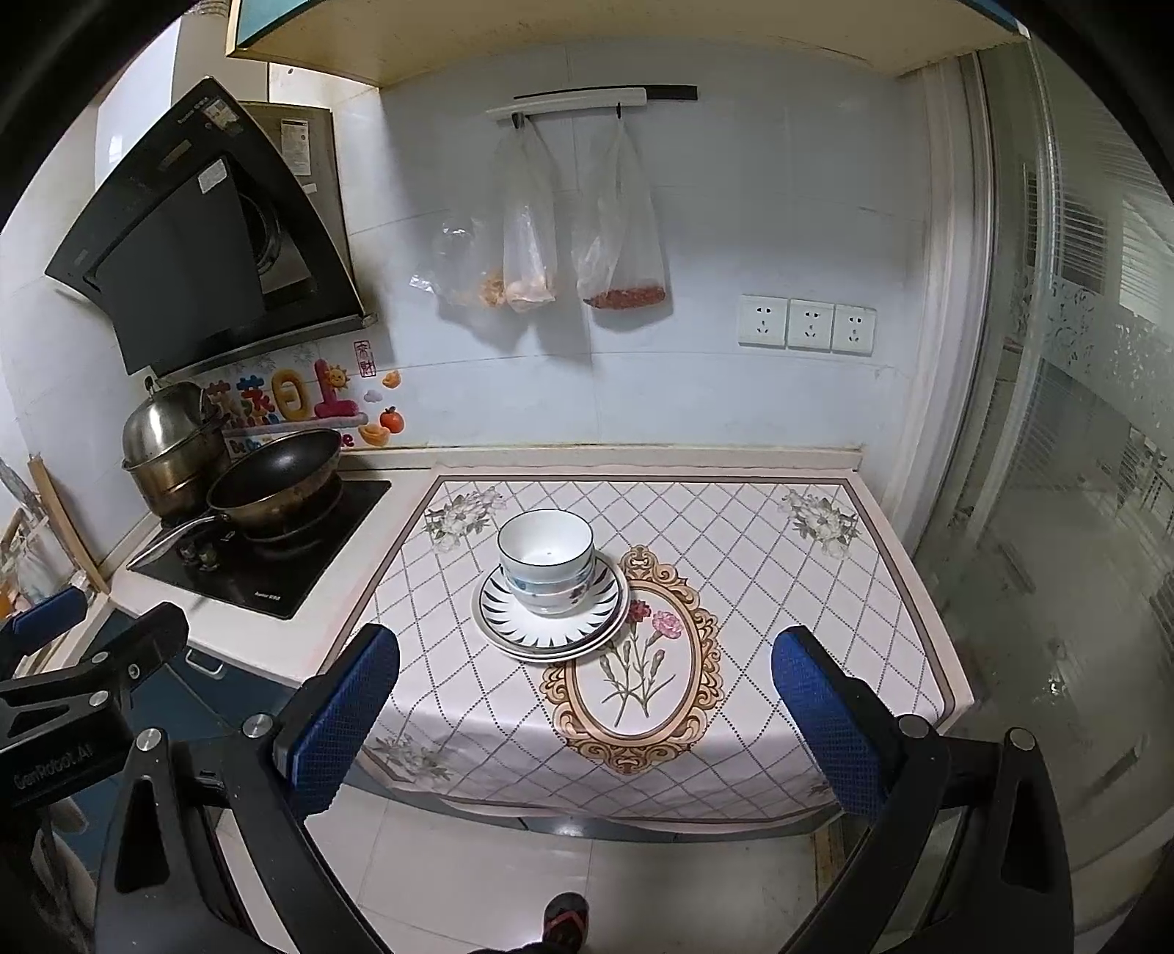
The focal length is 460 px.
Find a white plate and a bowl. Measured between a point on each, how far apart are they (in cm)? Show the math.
White plate: pixel (532, 637), depth ≈ 53.7 cm
Bowl: pixel (540, 544), depth ≈ 57.3 cm
Offset across the image ≈ 11.1 cm
Depth offset = 57.3 - 53.7 = 3.6 cm
Total distance = √(offset across the image² + depth offset²) = √(11.1² + 3.6²) = 11.7 cm
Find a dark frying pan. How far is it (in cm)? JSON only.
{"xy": [258, 514], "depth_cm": 63.8}
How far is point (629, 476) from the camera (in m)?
0.867
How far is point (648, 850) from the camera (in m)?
0.891
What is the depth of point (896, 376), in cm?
70.9
